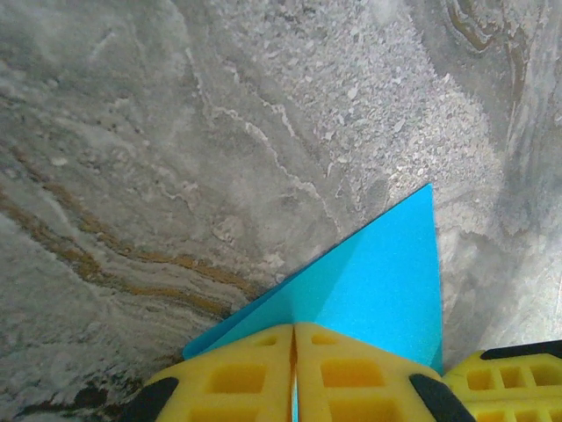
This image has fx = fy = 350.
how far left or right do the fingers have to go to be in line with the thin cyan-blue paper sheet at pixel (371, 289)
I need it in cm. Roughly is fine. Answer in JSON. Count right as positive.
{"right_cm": 3}

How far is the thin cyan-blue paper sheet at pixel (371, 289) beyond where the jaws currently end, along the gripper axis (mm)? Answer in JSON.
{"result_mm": 22}

